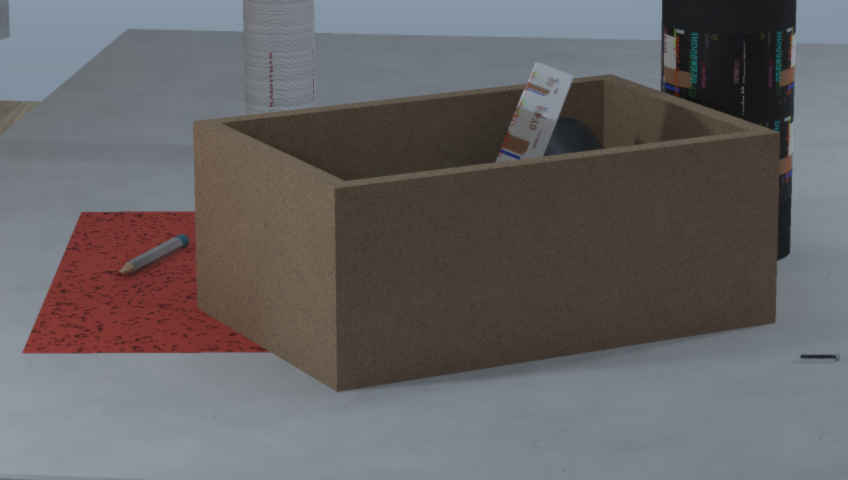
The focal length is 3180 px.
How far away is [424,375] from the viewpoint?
1.85 metres

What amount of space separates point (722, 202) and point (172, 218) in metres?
0.46

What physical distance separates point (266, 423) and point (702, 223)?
0.32 metres

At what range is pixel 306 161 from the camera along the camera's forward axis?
1.99m

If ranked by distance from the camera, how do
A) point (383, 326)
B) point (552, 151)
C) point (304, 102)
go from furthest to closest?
point (304, 102) → point (552, 151) → point (383, 326)

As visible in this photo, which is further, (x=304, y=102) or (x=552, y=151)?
(x=304, y=102)

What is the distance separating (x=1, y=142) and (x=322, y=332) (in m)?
0.69

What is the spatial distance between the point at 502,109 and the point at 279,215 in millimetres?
240

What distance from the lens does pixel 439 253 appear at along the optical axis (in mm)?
1833

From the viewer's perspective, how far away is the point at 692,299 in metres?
1.92

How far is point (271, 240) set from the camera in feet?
6.16

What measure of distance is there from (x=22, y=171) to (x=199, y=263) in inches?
16.22

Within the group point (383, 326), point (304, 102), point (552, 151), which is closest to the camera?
point (383, 326)

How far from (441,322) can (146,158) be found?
604mm

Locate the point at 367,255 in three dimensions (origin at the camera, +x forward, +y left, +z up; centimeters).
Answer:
(181.1, 3.2, -0.9)

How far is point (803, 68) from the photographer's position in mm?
2713

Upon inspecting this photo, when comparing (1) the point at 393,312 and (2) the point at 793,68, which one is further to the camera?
(2) the point at 793,68

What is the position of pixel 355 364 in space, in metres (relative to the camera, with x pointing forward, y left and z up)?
(1.823, 0.039, -0.071)

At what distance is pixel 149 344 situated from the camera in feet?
6.29

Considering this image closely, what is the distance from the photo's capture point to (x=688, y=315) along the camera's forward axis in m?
1.92

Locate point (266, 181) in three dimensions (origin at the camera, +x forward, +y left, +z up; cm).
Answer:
(187.5, 9.3, 3.4)

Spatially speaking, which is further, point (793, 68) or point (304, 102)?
point (304, 102)

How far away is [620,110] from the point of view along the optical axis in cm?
206.6
